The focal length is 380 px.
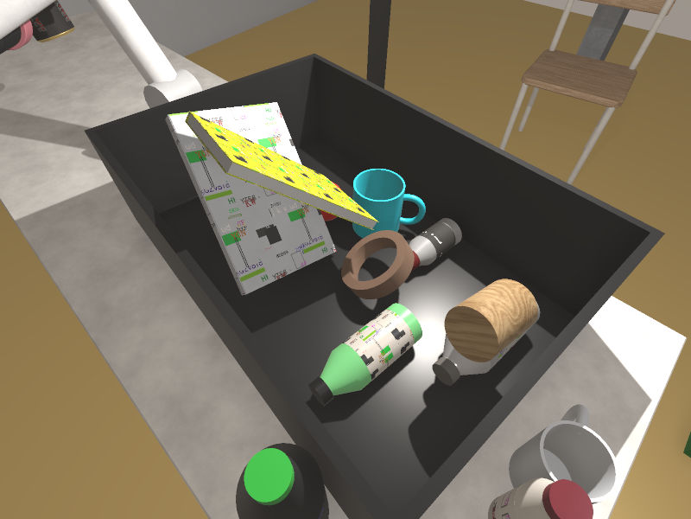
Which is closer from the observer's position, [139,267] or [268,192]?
[268,192]

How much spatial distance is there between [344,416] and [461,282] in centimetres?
26.0

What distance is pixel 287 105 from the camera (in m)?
0.700

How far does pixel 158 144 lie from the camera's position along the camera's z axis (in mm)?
587

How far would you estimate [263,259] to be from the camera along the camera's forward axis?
1.661 feet

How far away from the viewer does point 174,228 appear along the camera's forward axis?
0.630 meters

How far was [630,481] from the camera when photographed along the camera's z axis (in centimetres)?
109.4

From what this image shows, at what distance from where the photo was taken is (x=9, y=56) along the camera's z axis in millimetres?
1083

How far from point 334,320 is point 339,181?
304 millimetres

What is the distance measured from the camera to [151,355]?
486 millimetres

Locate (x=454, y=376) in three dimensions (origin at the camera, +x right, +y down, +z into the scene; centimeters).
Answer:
(12.3, 13.2, 42.2)

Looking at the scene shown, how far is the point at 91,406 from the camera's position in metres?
1.230

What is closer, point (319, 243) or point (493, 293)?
point (493, 293)

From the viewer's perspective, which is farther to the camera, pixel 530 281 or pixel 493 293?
pixel 530 281

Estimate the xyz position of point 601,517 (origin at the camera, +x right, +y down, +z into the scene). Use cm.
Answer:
(25.5, 25.7, 37.4)

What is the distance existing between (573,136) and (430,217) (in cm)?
214.2

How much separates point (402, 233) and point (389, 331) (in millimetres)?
226
